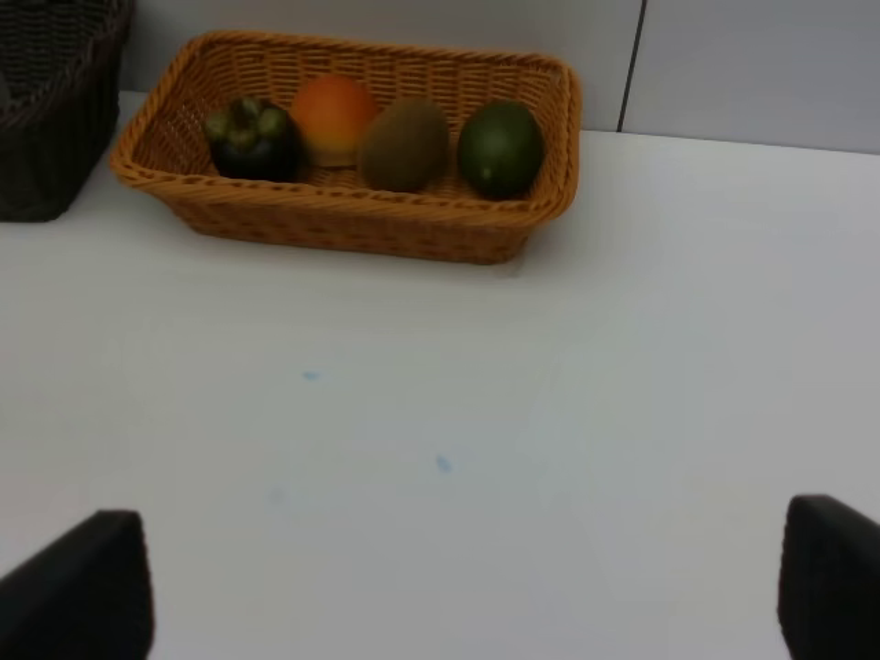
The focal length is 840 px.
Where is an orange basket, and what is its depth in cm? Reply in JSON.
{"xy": [343, 228], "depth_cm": 55.2}
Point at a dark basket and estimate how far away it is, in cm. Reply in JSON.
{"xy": [57, 83], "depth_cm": 53.9}
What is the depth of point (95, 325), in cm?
52.7
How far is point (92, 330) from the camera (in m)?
0.524
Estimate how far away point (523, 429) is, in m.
0.481
